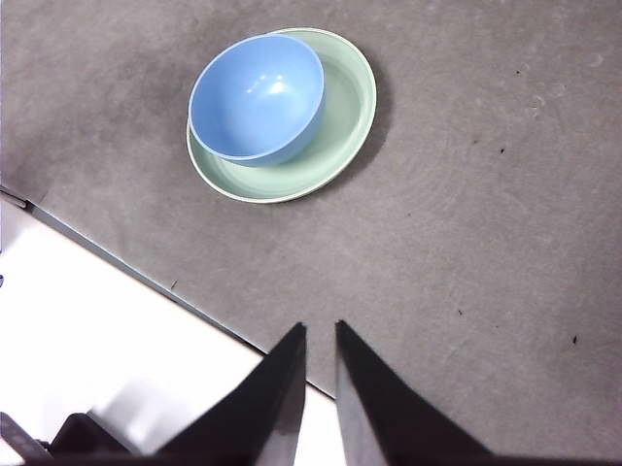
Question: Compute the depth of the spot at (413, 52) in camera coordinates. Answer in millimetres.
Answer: 445 millimetres

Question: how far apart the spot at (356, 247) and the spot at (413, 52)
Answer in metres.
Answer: 0.212 metres

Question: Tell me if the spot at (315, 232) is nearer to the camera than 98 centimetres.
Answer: Yes

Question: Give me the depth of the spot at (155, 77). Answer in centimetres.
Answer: 53.0 centimetres

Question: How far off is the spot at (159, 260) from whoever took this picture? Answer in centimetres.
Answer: 44.2 centimetres

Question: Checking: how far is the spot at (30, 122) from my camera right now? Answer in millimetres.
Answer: 562 millimetres

